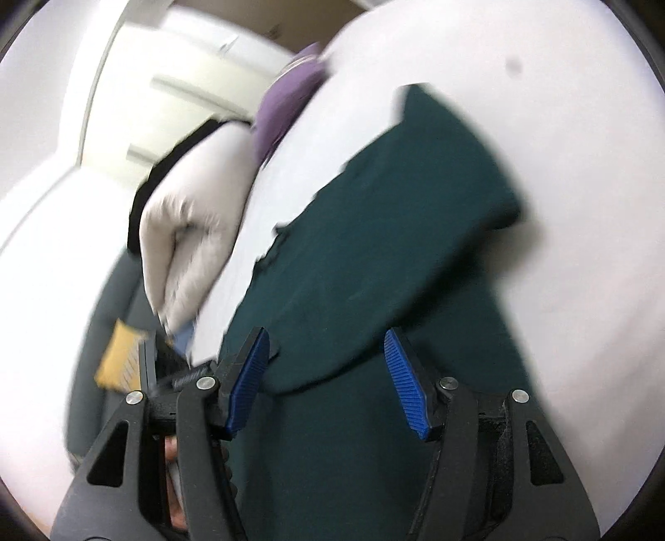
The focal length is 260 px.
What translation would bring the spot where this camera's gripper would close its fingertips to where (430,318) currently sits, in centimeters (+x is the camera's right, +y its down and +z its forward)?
(5.9, -0.6, 0.9)

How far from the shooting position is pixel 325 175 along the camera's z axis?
386mm

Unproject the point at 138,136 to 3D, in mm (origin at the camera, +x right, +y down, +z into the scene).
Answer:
(-1973, -1363, 1917)

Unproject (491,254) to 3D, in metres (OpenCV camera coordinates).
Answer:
(0.099, -0.007, 0.131)

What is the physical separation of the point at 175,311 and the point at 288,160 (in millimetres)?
900

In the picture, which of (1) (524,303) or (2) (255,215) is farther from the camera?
(2) (255,215)

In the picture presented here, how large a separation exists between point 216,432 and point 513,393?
9.9cm

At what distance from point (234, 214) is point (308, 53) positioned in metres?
0.683

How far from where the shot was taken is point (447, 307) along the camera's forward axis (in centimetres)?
13.4

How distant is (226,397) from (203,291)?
38.27 inches

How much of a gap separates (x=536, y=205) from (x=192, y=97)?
8.853 ft

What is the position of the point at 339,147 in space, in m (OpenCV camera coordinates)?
(0.023, -0.191, 0.384)

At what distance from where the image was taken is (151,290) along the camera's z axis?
984mm

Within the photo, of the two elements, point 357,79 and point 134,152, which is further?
point 134,152

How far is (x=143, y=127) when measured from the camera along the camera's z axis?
6.112 ft

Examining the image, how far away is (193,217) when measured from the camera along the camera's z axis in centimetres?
69.1

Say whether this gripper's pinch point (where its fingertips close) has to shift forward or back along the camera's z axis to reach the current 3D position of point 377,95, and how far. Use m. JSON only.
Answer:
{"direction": "forward", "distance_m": 0.202}

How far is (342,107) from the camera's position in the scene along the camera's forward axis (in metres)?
0.449

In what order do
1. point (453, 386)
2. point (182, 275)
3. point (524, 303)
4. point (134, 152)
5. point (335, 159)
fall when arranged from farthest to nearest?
point (134, 152), point (182, 275), point (335, 159), point (524, 303), point (453, 386)

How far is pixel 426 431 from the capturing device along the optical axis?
0.202 ft

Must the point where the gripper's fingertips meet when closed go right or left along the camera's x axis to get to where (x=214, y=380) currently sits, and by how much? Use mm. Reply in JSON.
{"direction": "left", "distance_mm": 39}

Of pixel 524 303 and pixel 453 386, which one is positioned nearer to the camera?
pixel 453 386

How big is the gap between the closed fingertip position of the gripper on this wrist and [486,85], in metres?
0.247

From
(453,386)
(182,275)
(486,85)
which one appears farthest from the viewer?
(182,275)

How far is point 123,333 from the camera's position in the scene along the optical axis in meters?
1.196

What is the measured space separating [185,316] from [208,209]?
0.615 m

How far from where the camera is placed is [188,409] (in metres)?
0.062
